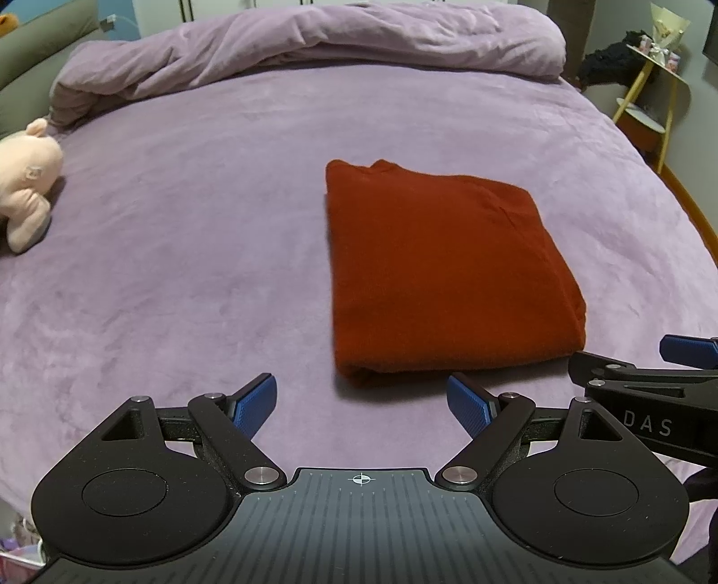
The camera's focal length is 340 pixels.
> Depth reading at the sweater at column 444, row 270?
It's roughly 25.4 cm from the lens.
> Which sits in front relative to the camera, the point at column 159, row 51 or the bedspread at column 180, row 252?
The bedspread at column 180, row 252, by the look of it.
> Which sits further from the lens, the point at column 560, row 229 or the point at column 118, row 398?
It's the point at column 560, row 229.
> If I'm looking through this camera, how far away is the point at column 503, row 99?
Close to 57.5 cm.
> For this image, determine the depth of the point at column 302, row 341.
Estimated at 27.6 cm.
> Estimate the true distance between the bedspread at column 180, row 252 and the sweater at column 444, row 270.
roughly 28.6 cm
